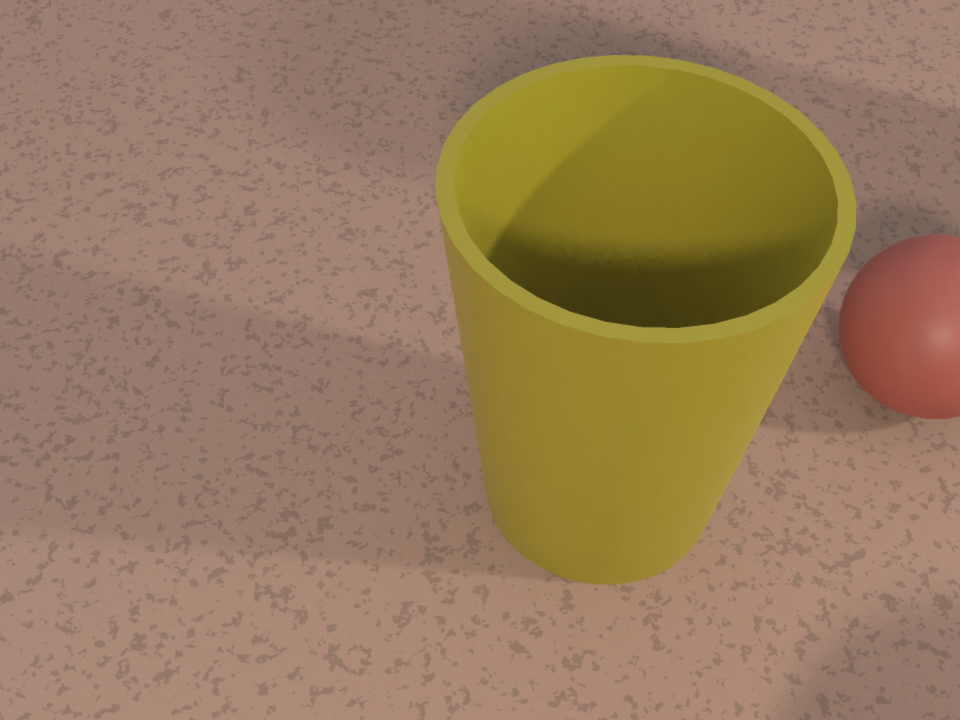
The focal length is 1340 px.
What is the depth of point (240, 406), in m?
0.301
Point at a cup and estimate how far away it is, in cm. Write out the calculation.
Location: (638, 244)
Edge pixels: (488, 501), (714, 68)
Size in pixels = √((714 − 488)² + (501 − 68)²) = 488 px
Physical size ≈ 9.7 cm
Distance = focal length × physical size / size in pixels = 1340 × 9.7 / 488 = 26.6 cm
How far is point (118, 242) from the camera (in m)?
0.333
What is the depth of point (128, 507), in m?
0.283
